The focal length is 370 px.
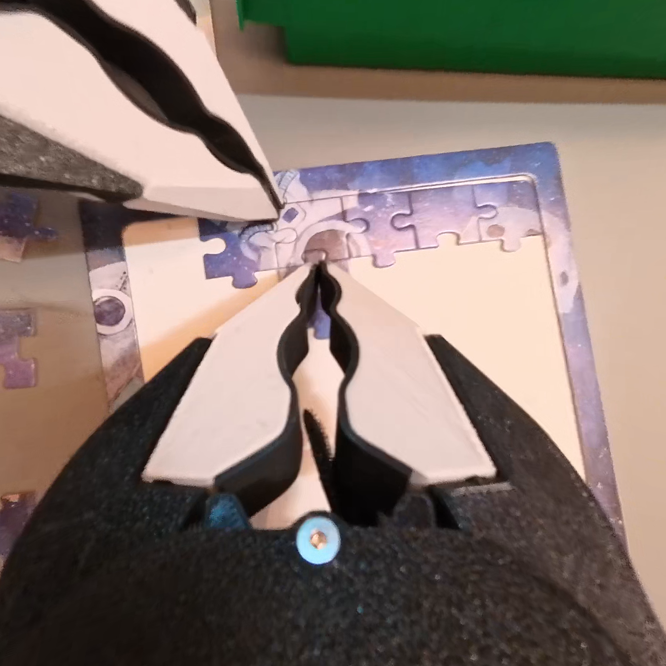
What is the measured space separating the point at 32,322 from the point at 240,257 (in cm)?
8.5

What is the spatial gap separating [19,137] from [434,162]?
0.499 ft

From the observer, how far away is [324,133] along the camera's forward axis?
6.24 inches

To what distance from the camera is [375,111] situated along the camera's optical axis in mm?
162

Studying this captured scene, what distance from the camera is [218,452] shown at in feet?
0.226

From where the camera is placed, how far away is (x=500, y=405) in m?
0.079

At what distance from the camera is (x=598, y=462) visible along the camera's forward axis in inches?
7.26

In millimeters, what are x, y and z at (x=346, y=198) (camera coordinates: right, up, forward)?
(5, 62, 161)

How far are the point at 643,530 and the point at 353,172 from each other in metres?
0.217

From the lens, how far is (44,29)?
72 millimetres

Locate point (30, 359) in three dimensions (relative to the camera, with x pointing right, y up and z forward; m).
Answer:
(-0.120, -0.009, 0.144)

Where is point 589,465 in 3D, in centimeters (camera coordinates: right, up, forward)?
(12.0, -6.0, 18.4)

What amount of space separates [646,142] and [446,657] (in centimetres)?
24.0

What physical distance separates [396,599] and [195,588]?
0.025 metres

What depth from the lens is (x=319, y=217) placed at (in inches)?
6.29

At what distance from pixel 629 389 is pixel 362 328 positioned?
0.533ft

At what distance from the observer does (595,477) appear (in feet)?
0.605

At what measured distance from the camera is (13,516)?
0.146m
